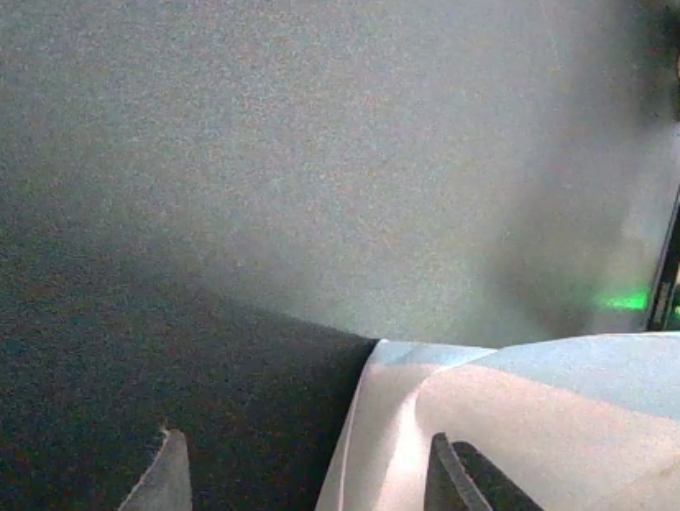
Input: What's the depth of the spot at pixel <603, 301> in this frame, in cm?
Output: 35.2 centimetres.
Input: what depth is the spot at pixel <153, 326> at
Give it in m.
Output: 0.104 metres.
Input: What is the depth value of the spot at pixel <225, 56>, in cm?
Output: 10.9 centimetres.
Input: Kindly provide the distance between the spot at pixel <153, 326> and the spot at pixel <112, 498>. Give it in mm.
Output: 37 millimetres.
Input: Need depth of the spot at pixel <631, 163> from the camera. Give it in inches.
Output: 14.4 inches.
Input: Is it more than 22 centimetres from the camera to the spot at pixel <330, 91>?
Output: No.
